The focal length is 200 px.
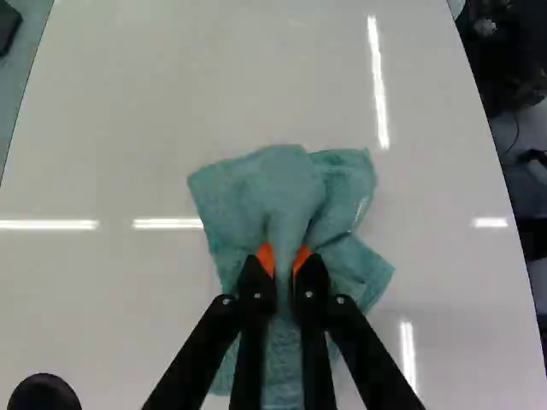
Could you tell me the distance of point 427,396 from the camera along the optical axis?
7.35 inches

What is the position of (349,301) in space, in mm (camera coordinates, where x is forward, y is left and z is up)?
(122, -41, -53)

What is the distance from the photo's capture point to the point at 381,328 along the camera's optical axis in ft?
0.66

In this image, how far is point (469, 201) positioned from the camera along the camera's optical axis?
224 mm

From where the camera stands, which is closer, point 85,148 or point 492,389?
point 492,389

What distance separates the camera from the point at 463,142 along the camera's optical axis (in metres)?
0.24

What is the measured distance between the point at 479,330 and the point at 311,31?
406 millimetres

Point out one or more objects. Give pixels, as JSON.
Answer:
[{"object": "green towel", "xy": [285, 192]}]

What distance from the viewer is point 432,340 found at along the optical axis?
0.646 feet

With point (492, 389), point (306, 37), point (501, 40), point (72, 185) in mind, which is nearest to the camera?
point (492, 389)

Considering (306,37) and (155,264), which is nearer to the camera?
(155,264)

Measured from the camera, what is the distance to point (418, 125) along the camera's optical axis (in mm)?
244

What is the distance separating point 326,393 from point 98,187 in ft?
0.97

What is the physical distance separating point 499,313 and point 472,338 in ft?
0.13

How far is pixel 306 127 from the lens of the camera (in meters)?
0.24

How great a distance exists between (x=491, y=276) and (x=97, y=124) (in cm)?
48.7

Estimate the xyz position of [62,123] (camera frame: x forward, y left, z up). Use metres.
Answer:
(0.252, 0.279, 0.115)

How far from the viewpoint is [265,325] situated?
0.11m
